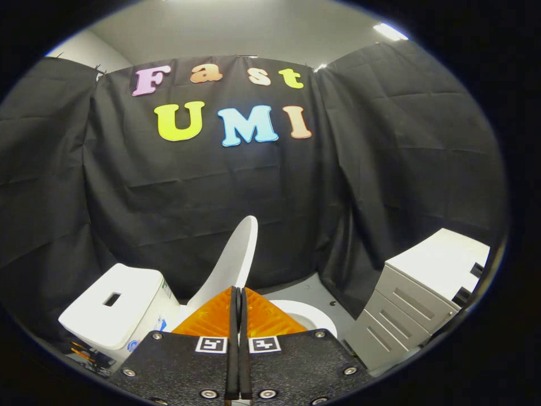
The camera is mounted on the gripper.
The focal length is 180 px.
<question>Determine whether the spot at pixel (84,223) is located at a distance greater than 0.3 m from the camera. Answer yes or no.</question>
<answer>Yes</answer>
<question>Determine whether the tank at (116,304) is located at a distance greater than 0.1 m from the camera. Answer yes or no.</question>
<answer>Yes</answer>
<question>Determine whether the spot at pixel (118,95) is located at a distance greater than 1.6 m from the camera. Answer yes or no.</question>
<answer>No</answer>
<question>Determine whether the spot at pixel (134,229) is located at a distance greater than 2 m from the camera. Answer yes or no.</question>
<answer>No</answer>
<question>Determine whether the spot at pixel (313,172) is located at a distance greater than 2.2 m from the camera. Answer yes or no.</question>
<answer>No</answer>
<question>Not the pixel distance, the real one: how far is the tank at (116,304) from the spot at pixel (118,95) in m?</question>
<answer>1.429</answer>
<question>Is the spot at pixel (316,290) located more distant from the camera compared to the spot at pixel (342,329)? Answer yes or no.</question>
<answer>Yes</answer>
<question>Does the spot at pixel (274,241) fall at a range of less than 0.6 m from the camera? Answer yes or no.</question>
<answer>No</answer>
